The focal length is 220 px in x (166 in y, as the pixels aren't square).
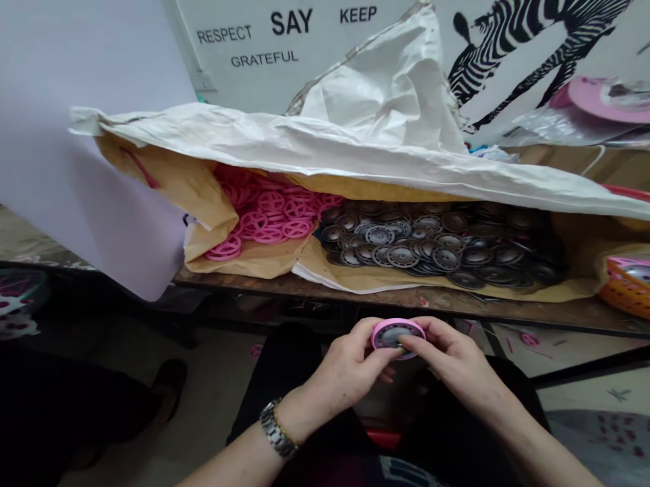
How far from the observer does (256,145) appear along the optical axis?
0.840 ft

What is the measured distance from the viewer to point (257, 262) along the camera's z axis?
39.9 centimetres

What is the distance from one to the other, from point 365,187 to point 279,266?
238mm

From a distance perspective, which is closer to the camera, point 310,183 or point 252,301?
point 310,183

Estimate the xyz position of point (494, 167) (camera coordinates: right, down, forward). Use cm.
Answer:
(18.2, -10.8, 22.8)

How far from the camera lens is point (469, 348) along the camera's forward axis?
0.721 feet

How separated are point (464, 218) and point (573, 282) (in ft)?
0.724

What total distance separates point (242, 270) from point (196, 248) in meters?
0.105

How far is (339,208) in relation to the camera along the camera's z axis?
1.775 ft

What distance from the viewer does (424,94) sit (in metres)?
0.543

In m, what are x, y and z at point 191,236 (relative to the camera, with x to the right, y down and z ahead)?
(-0.251, -0.017, 0.412)

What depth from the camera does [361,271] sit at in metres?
0.404

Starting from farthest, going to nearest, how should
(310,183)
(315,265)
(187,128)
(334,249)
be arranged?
1. (334,249)
2. (310,183)
3. (315,265)
4. (187,128)

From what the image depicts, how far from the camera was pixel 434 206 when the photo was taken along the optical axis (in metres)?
0.460

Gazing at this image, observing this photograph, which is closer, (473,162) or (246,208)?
(473,162)

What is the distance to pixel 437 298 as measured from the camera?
34.4cm

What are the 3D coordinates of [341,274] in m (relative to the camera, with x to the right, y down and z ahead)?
(0.031, 0.076, 0.400)

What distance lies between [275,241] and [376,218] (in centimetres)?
23.3

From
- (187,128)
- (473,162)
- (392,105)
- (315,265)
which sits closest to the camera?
(473,162)

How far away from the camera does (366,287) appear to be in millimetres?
357

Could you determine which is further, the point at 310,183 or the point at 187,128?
the point at 310,183

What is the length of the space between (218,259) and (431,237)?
0.434 m

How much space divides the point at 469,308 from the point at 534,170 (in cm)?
26.2
